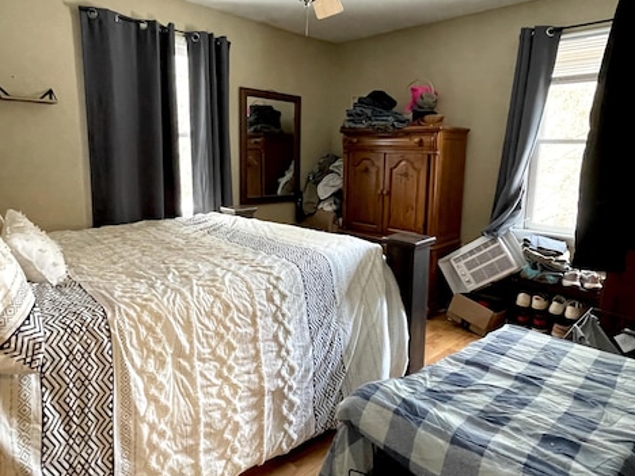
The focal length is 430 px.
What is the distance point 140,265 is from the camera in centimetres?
185

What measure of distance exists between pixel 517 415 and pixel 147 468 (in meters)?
1.15

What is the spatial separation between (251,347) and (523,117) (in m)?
2.59

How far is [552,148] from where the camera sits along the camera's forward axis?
319 cm

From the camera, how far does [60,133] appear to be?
9.06 ft

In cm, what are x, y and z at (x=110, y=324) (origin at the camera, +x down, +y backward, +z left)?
(27, -133, 64)

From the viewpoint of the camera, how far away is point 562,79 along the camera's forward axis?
3.03m

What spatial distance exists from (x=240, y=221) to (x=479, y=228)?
1974 mm

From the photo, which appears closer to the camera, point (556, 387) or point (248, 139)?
point (556, 387)

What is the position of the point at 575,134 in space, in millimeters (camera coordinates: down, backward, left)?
(-738, -3077, -1840)

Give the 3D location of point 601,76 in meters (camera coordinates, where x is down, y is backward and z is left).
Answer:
(-0.26, -0.69, -0.45)

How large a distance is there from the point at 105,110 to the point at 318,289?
2.01 metres

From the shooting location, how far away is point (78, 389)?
49.8 inches

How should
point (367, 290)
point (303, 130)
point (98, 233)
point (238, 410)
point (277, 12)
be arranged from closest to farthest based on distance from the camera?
point (238, 410) → point (367, 290) → point (98, 233) → point (277, 12) → point (303, 130)

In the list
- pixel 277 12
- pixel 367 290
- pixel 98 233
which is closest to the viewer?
pixel 367 290

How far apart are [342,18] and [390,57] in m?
0.63

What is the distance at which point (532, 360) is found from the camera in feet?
5.09

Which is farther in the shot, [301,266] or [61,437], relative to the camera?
[301,266]

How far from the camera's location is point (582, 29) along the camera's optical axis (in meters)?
2.89

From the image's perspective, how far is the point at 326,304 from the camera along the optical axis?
6.33 feet

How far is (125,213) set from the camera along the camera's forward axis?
3010 millimetres

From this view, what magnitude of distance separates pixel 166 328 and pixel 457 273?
252 centimetres

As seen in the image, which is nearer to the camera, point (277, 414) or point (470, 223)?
point (277, 414)
